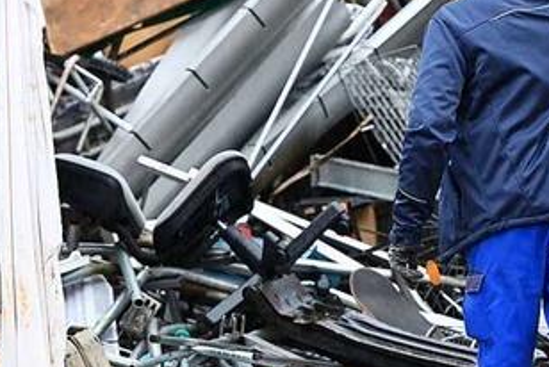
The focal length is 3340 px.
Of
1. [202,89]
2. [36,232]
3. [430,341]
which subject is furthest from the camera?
[202,89]

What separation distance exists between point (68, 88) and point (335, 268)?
6.86ft

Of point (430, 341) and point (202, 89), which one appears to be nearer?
point (430, 341)

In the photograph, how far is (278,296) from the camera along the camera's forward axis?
10.8 meters

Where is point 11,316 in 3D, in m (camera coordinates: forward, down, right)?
(8.65, 0.34, -0.68)

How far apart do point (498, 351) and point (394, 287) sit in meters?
2.13

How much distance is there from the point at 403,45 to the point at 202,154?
40.7 inches

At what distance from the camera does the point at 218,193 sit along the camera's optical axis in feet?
35.4

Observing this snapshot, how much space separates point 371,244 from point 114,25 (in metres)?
1.49

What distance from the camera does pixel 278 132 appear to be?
12.8 meters

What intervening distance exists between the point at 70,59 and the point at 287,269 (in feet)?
8.88

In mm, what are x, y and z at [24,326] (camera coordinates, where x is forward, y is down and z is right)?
(8633, 370, -646)

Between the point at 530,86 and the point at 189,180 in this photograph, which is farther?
the point at 189,180

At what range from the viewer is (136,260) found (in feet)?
37.2

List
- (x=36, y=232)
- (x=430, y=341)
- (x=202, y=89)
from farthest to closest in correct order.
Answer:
1. (x=202, y=89)
2. (x=430, y=341)
3. (x=36, y=232)

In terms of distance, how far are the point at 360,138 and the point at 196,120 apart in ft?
2.54

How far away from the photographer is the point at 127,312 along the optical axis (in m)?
11.0

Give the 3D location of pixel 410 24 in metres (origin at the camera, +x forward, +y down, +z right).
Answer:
(13.19, -0.63, 0.54)

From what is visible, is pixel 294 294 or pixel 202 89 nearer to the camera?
pixel 294 294

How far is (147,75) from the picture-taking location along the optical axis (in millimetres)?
14211

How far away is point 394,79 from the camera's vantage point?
12931 mm

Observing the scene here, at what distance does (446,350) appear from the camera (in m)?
10.6

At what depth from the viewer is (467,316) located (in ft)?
31.5
